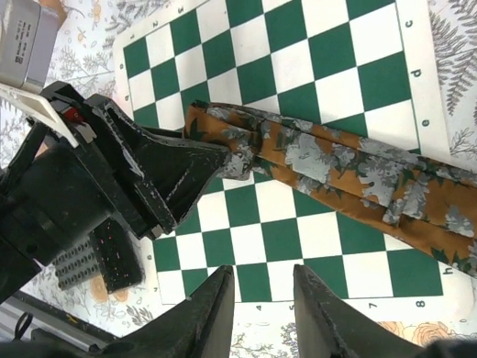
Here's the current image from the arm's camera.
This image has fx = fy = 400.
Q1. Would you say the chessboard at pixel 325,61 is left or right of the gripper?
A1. Going by the photo, right.

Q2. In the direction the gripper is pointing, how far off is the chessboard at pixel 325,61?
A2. The chessboard at pixel 325,61: 9.2 inches.

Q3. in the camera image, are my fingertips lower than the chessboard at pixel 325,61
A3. Yes.

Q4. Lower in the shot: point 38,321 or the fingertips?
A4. In the shot, point 38,321 appears lower than the fingertips.

